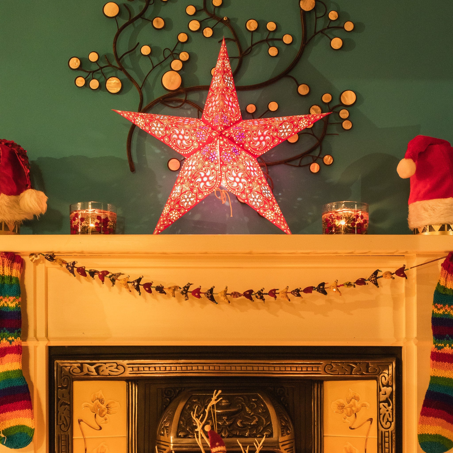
how far between the glass candle holder near column 92, row 218 and the illuminated star lantern near column 221, row 149
(Unit: m) Just the number.
0.39
how far between the spot at pixel column 192, row 90 and the spot at pixel column 312, row 262
(Unit: m) Just the number.
0.64
how far between the spot at pixel column 63, row 23 and the spot at pixel column 229, row 12
(Unit: m) Just the number.
0.51
Give me the range from the camera to the glass candle holder near column 92, row 218. (Unit: m) Just the number.
1.30
At what distance from the camera does the spot at pixel column 229, row 12 appear? (Unit: m) Just the number.
1.49
